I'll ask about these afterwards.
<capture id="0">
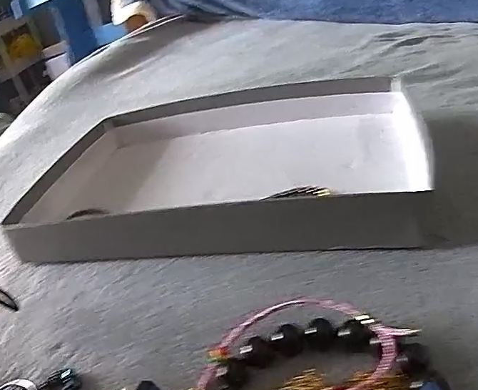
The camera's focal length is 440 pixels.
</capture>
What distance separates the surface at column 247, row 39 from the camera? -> 80.5 centimetres
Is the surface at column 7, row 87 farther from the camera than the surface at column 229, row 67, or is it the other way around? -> the surface at column 7, row 87
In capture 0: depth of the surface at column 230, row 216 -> 23.9 centimetres
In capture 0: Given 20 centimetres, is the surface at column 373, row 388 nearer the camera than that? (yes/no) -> yes
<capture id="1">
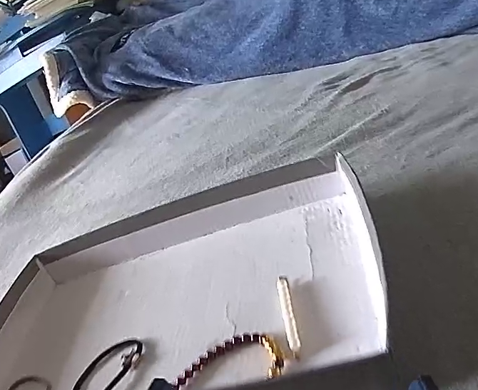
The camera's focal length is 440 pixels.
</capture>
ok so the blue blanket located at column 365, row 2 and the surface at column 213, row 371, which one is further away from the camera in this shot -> the blue blanket located at column 365, row 2
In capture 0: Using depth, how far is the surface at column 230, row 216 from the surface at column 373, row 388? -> 12.1 centimetres
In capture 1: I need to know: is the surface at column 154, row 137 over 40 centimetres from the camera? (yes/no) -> yes
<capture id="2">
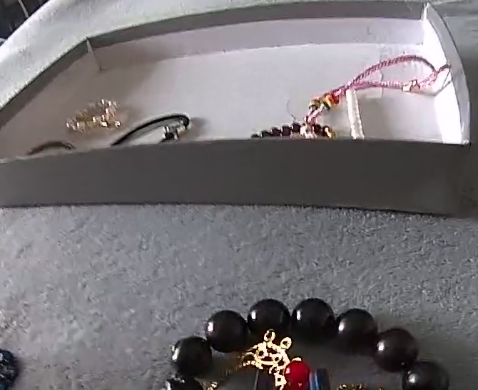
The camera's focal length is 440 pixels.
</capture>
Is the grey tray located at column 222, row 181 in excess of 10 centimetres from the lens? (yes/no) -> yes
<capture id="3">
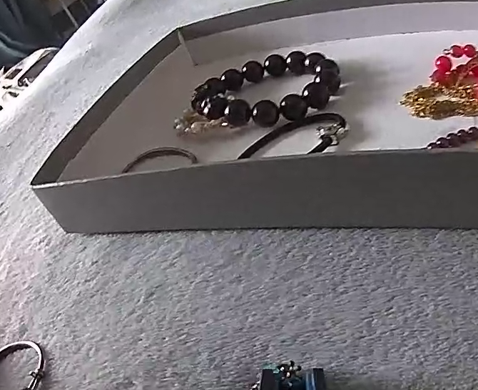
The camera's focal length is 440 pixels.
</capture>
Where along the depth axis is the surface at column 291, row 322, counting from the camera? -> 13.9 centimetres
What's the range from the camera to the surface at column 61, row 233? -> 23.6 centimetres
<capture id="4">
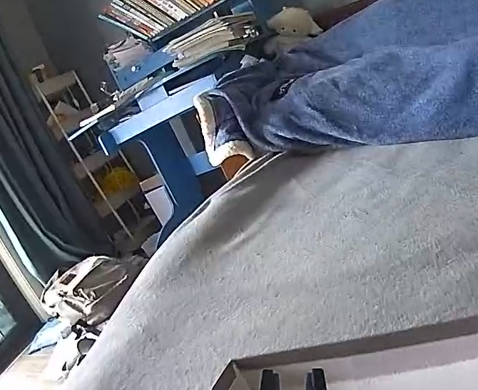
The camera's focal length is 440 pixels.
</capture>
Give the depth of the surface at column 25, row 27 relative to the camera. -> 214.5 centimetres
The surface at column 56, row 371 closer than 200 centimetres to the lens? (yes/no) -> yes
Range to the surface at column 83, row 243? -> 204.3 centimetres
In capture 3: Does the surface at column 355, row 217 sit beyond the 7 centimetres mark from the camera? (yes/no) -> yes
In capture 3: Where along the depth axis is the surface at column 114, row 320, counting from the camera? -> 16.9 centimetres
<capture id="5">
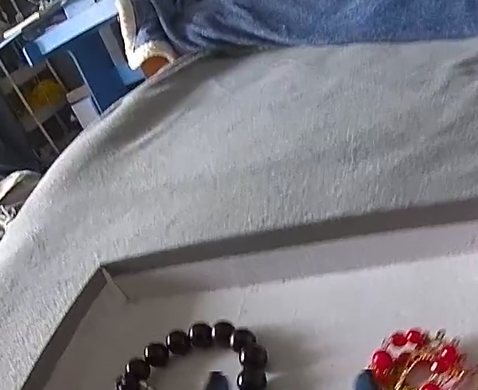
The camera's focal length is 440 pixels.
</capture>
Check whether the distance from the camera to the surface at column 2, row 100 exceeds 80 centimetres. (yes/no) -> yes
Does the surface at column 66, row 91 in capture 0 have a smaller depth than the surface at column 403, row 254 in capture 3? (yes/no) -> no
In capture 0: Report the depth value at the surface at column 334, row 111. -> 38.7 centimetres
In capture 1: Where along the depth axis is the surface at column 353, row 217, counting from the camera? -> 29.1 centimetres
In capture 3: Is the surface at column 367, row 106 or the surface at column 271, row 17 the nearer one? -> the surface at column 367, row 106
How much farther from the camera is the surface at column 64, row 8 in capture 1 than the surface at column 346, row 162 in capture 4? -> 33.8 centimetres
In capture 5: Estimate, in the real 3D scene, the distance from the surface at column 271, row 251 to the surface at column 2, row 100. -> 203.9 centimetres
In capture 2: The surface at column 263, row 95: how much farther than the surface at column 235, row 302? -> 11.7 centimetres
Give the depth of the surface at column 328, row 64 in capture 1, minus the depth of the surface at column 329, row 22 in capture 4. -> -71.8 centimetres
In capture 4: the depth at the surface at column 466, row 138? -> 76.1 centimetres
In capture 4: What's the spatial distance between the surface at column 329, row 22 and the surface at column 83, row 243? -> 147.5 centimetres
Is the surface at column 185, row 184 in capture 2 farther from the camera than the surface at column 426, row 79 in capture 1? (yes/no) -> no
